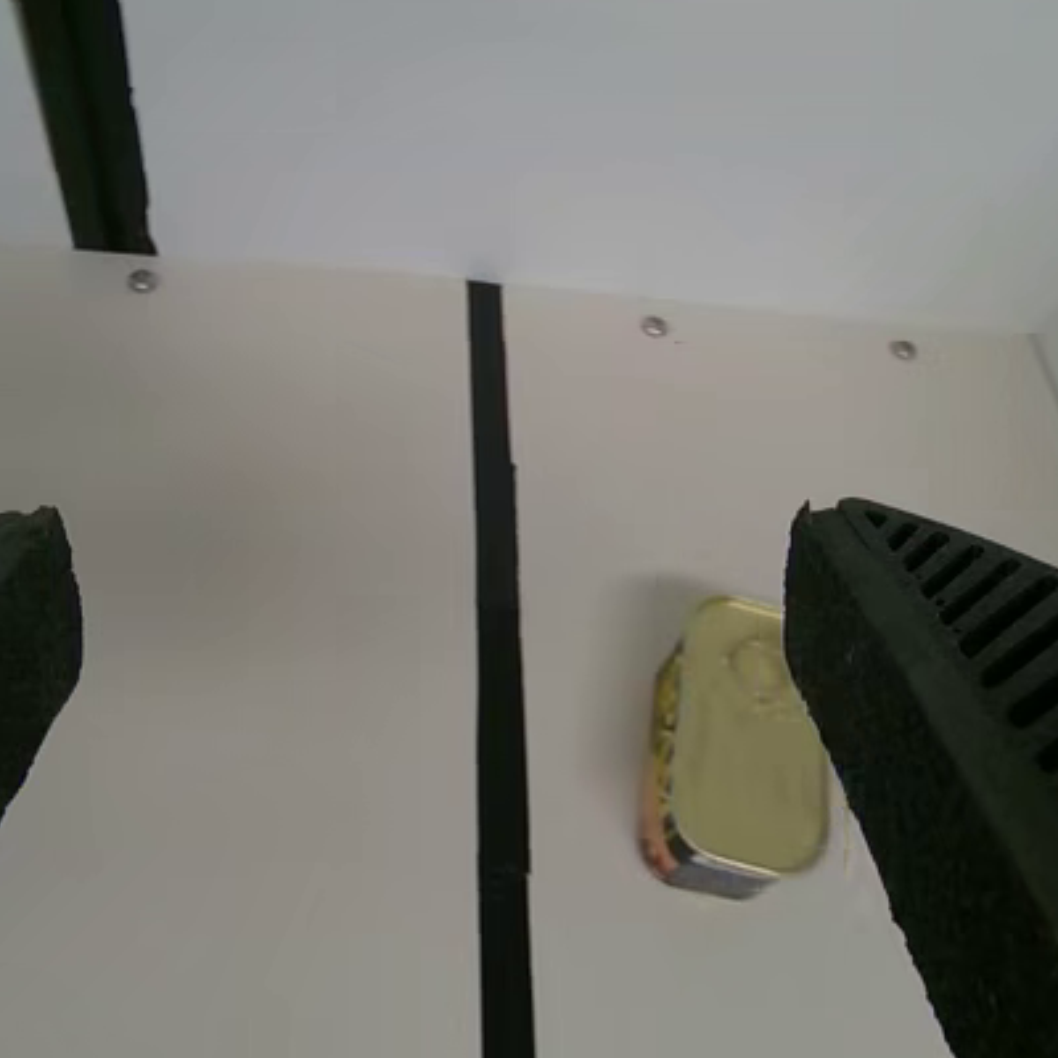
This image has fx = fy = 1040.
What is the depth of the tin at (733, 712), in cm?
37.2
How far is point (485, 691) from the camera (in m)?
0.411
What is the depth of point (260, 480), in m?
0.450
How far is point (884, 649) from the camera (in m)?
0.088
